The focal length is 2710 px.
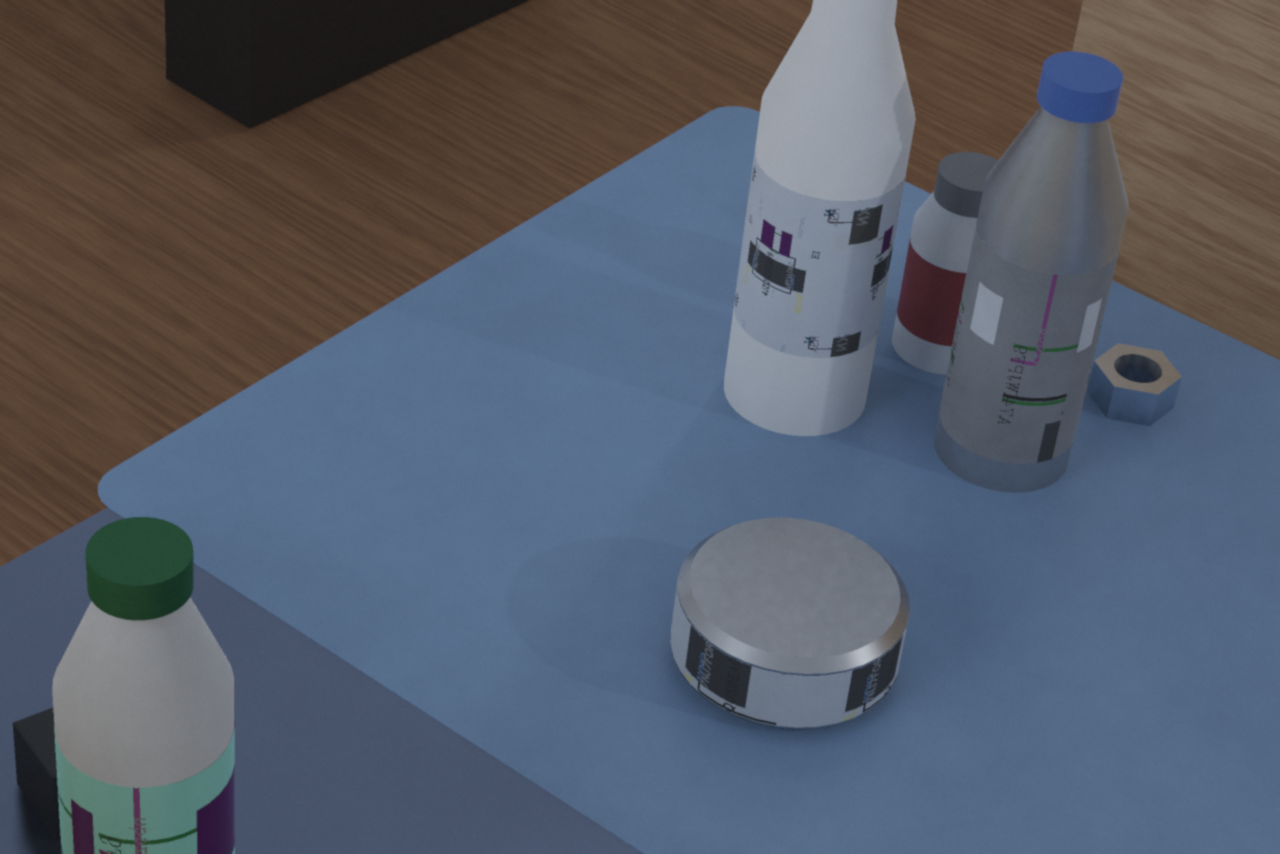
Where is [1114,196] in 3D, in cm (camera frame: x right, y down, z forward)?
(17.9, -8.7, 102.3)

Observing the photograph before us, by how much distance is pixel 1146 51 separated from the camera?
1496 mm

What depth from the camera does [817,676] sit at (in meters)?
0.953

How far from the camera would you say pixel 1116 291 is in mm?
1217

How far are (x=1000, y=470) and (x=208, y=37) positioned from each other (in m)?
1.545

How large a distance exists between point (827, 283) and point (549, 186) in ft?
4.690

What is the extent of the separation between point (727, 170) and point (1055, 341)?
0.265 m

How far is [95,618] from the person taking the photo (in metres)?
0.771

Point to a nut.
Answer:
(1134, 384)

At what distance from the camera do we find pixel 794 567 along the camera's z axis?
99.1 cm

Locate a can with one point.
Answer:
(789, 623)

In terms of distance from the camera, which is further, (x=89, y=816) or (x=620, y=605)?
(x=620, y=605)

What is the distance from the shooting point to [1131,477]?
110.9 centimetres

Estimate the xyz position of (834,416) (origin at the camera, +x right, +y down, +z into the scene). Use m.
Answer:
(0.080, -0.004, 1.110)

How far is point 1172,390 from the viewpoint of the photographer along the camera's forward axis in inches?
44.81

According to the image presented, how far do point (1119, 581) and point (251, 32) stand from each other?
1.544 metres

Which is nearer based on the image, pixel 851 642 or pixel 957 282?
pixel 851 642

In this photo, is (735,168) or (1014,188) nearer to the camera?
(1014,188)

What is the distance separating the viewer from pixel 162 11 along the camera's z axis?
2665mm
